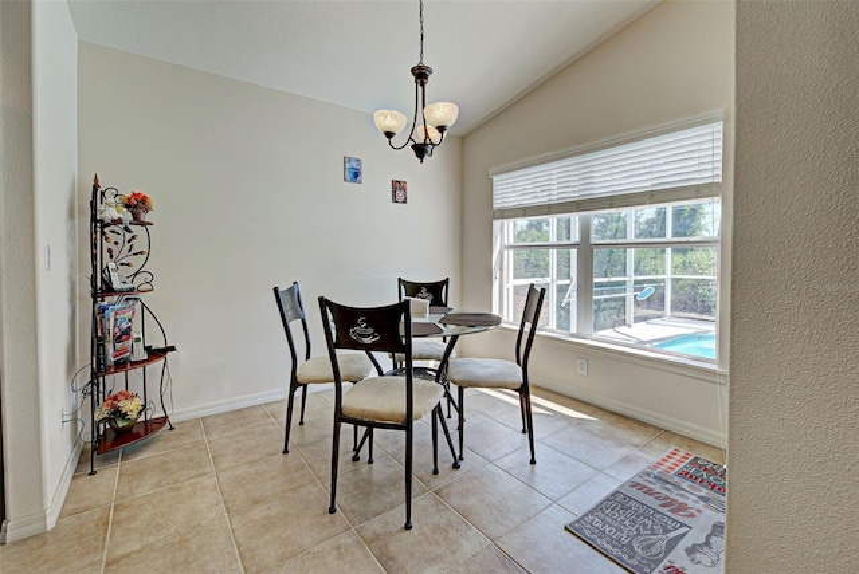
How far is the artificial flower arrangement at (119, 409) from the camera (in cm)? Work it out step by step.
Edge pixels: (97, 409), (143, 409)
Physical size ≈ 27.3 cm
Size in pixels = 143 − 97 = 46 px
Focal length ≈ 390 px
Distance from the camera = focal length × physical size / size in pixels = 390 × 27.3 / 46 = 231.5 cm
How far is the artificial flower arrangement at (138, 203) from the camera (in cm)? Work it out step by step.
Edge pixels: (118, 198), (153, 204)
Physical size ≈ 21.0 cm
Size in pixels = √((153 − 118)² + (204 − 198)²) = 36 px
Distance from the camera = focal length × physical size / size in pixels = 390 × 21.0 / 36 = 227.5 cm
